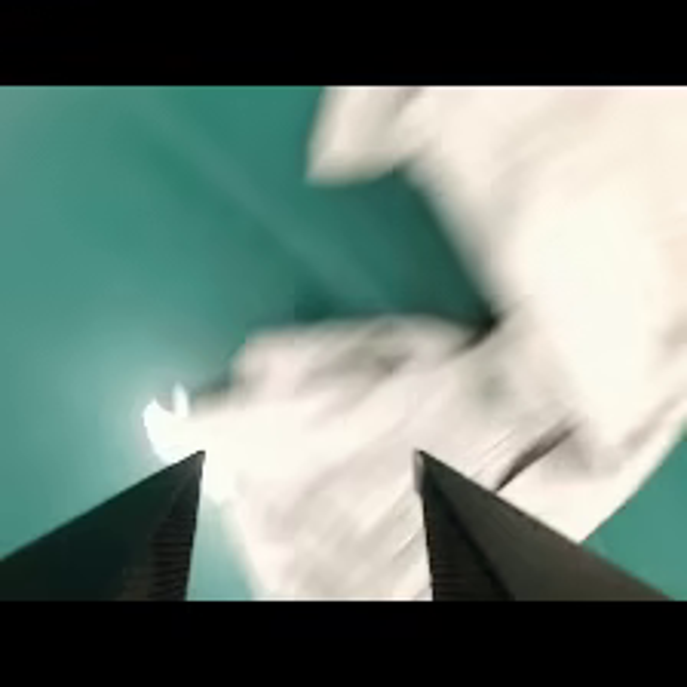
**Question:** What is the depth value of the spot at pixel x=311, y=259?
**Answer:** Approximately 37.8cm.

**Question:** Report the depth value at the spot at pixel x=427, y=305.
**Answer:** Approximately 36.9cm.

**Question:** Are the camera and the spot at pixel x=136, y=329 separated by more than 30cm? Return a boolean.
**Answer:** True

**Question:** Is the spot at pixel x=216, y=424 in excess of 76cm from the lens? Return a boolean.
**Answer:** False

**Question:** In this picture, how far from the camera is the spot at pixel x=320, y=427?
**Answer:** Approximately 37.0cm.

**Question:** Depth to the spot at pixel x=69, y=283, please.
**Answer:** Approximately 38.3cm.

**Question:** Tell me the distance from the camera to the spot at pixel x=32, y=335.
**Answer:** Approximately 38.4cm.

